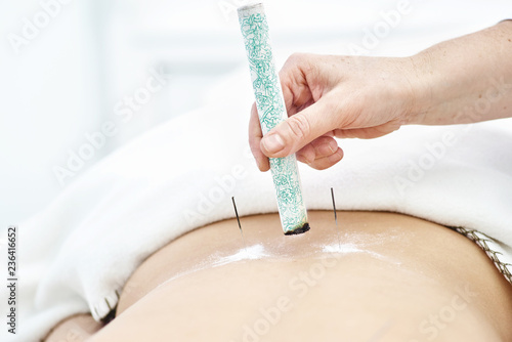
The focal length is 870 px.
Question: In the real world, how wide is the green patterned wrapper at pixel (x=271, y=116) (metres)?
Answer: Looks like 0.019 metres.

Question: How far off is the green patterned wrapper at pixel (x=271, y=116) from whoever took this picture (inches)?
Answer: 24.7 inches or so.

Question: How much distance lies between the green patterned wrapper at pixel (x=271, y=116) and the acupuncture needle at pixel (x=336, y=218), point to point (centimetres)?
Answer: Just about 11.3 centimetres.

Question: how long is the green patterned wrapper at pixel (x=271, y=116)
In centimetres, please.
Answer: Around 16.6 centimetres long.

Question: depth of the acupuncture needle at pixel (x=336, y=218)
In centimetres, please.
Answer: Looks like 69.0 centimetres.

